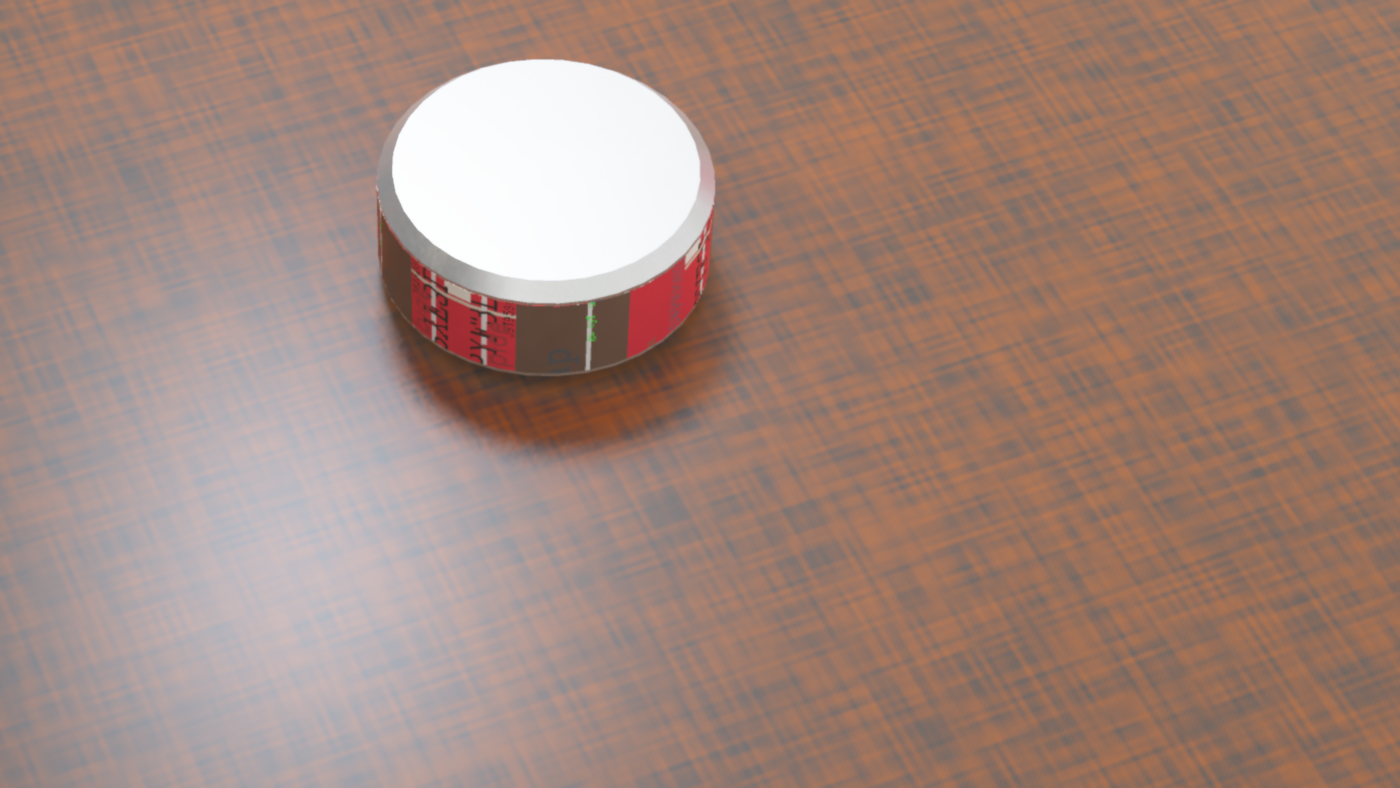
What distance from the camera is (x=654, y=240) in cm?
94.4

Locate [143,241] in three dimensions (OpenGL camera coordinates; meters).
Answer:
(-0.143, 0.039, -0.983)

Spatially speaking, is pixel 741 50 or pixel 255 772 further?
pixel 741 50

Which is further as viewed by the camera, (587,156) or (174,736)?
(587,156)

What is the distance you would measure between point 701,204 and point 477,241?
0.189 feet

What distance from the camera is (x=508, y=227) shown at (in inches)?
37.18

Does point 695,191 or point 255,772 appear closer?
point 255,772

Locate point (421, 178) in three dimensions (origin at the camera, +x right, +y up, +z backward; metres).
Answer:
(-0.069, 0.054, -0.954)

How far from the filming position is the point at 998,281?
98.8 centimetres

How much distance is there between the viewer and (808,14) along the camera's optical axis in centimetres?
105.0

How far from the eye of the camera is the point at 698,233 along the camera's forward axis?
3.121 feet

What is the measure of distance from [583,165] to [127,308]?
0.121 meters

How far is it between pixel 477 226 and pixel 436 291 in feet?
0.062

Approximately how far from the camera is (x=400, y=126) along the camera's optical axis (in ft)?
3.175

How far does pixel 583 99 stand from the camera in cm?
97.5

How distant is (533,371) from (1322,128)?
0.233 metres

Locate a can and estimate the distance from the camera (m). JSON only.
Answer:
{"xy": [545, 217], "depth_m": 0.947}

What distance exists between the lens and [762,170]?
1010 millimetres
